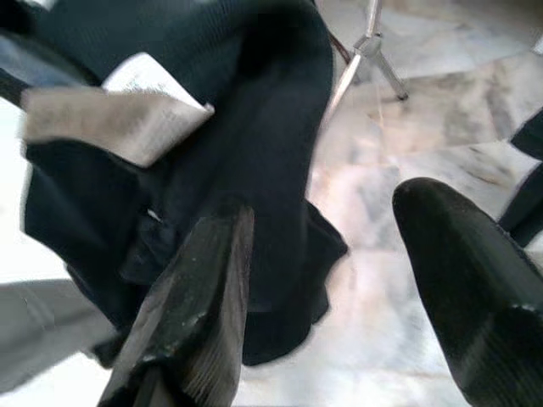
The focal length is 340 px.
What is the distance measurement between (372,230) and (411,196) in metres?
0.80

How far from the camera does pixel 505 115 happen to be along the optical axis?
97.8cm

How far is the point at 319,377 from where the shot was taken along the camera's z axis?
0.72m

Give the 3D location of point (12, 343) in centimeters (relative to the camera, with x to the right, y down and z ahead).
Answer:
(-21.4, 11.9, 28.2)

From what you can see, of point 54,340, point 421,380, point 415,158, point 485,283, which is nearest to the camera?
point 485,283

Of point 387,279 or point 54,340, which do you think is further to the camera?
point 387,279

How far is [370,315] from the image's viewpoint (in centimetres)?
77.1

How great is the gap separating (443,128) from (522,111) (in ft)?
0.76

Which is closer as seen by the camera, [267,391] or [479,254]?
[479,254]

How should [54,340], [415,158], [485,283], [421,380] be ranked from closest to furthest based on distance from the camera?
[485,283] → [54,340] → [421,380] → [415,158]

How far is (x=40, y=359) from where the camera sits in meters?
0.31

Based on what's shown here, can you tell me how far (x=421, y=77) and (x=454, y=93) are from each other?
11.3 cm

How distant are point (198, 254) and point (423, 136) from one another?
40.37 inches

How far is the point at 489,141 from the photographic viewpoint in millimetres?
944

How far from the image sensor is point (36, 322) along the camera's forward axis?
0.30 meters

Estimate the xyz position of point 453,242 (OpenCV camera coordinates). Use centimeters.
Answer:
(3.7, 0.9, 6.9)

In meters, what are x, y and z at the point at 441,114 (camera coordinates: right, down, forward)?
(0.497, -0.248, 1.002)

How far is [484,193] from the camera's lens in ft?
2.87

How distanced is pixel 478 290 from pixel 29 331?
0.35 metres

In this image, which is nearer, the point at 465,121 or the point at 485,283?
the point at 485,283

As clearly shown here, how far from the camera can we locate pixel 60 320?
321 millimetres

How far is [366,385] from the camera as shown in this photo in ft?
2.32

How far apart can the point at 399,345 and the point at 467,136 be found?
1.987 ft
